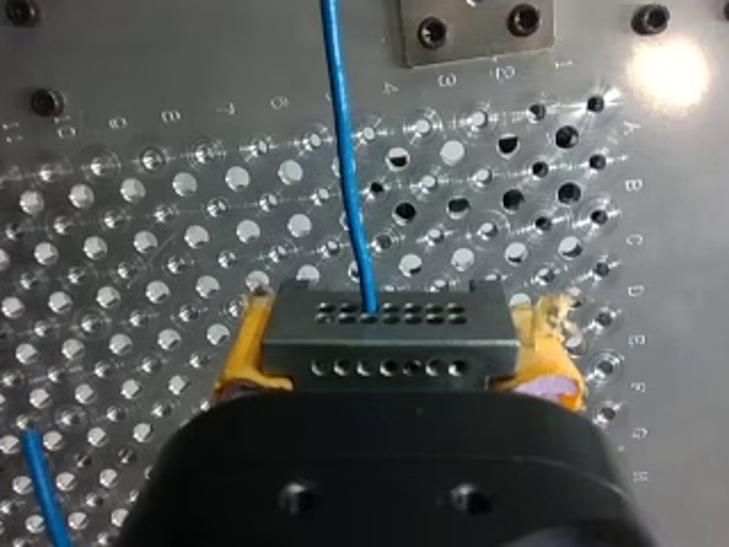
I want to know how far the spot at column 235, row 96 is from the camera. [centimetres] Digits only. 24.9
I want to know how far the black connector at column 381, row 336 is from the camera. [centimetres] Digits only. 11.6
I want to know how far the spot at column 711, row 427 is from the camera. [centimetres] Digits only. 27.1
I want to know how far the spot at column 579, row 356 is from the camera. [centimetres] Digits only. 26.7
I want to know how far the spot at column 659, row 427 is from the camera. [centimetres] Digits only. 27.2
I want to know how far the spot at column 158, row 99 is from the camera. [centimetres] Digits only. 25.1
